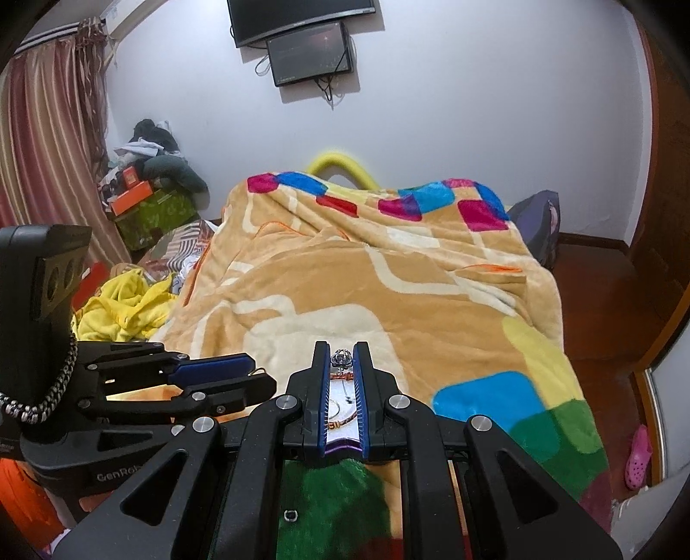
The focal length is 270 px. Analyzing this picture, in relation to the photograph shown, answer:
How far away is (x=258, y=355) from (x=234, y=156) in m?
1.50

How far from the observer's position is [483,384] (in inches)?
8.09

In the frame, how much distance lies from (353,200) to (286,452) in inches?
27.51

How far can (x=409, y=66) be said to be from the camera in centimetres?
89.3

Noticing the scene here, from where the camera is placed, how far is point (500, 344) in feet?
0.77

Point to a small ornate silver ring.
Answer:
[342, 359]

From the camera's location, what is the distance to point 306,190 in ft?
2.18

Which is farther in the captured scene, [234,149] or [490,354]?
[234,149]

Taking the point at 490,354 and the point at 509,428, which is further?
the point at 490,354

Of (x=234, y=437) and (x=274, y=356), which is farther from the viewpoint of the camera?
(x=274, y=356)

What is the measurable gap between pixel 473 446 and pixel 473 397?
0.573 ft

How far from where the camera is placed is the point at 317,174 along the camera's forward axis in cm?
135.3

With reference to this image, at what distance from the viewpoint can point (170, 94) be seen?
1.13 m

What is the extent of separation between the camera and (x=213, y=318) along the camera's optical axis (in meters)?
0.33

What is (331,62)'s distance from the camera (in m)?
0.90

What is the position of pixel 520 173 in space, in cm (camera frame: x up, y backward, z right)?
(59.3, -107.2, 97.9)

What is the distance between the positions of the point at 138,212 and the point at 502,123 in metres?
2.05

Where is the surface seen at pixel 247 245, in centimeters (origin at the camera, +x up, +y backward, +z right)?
(8.5, -55.4, -19.2)
